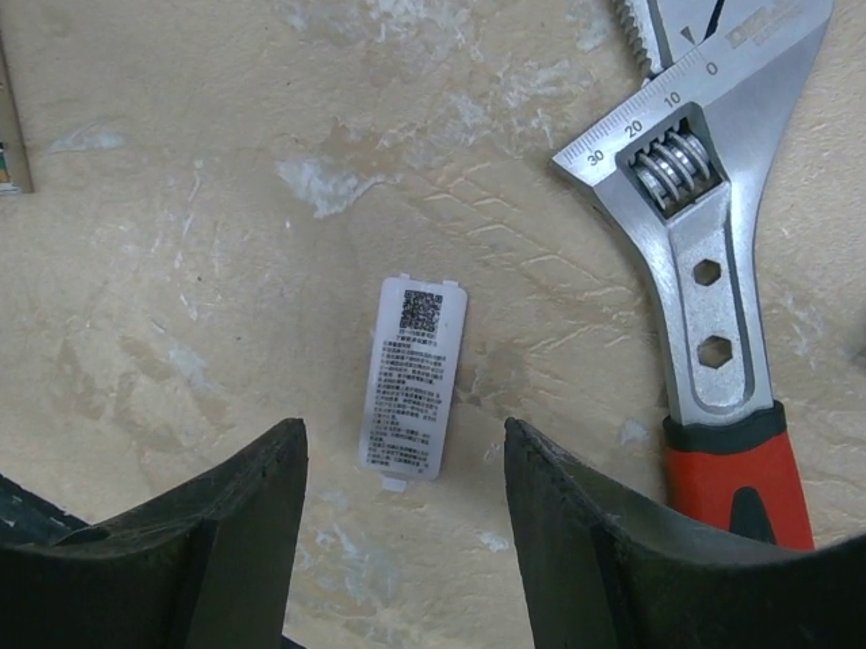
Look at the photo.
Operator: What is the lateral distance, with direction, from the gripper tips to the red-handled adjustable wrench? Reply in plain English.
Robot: Roughly 3.0 in to the right for the red-handled adjustable wrench.
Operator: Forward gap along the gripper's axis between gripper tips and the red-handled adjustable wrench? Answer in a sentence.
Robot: It's 1.1 in.
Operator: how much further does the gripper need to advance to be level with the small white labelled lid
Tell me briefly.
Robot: Estimated 0.9 in.
